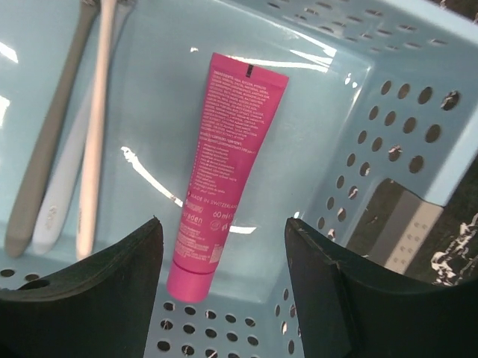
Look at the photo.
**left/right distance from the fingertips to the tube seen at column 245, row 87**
18 mm to the right

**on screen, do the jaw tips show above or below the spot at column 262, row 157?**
below

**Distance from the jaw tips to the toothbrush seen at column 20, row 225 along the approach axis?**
29 mm

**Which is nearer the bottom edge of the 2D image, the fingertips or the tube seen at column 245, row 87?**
the fingertips

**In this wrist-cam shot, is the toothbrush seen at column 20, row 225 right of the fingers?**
no

